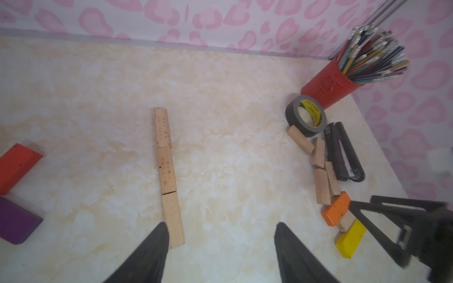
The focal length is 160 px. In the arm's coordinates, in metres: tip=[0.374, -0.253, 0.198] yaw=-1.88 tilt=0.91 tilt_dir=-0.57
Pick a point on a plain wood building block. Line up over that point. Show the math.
Plain wood building block: at (321, 183)
Where the gripper would land: (185, 218)
Error right in the picture ≈ 0.291 m
Error up in the picture ≈ 0.064 m
Picture right, in the arm's axes = (cos(yaw), sin(yaw)) = (cos(-1.88), sin(-1.88)) = (-0.304, -0.953)
Picture up, in the arm's axes = (-sin(yaw), cos(yaw)) = (0.953, -0.304)
Move = error right * picture right + error up * picture up = 0.291 * (-0.304, -0.953) + 0.064 * (0.953, -0.304) = (-0.027, -0.297) m
New position = tip + move = (0.374, -0.253) + (-0.027, -0.297) = (0.347, -0.550) m
Length of the move = sqrt((-0.027)^2 + (-0.297)^2) = 0.298 m
Lined up already (within 0.02 m)? 0.298 >= 0.02, so no
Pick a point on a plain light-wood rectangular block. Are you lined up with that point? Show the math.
Plain light-wood rectangular block: at (164, 151)
Where the gripper would land: (185, 218)
Error right in the picture ≈ -0.047 m
Error up in the picture ≈ 0.101 m
Picture right, in the arm's axes = (cos(yaw), sin(yaw)) = (cos(-1.88), sin(-1.88)) = (-0.304, -0.953)
Picture up, in the arm's axes = (-sin(yaw), cos(yaw)) = (0.953, -0.304)
Move = error right * picture right + error up * picture up = -0.047 * (-0.304, -0.953) + 0.101 * (0.953, -0.304) = (0.111, 0.014) m
New position = tip + move = (0.374, -0.253) + (0.111, 0.014) = (0.485, -0.239) m
Length of the move = sqrt(0.111^2 + 0.014^2) = 0.112 m
Lined up (within 0.02 m)? 0.112 >= 0.02, so no
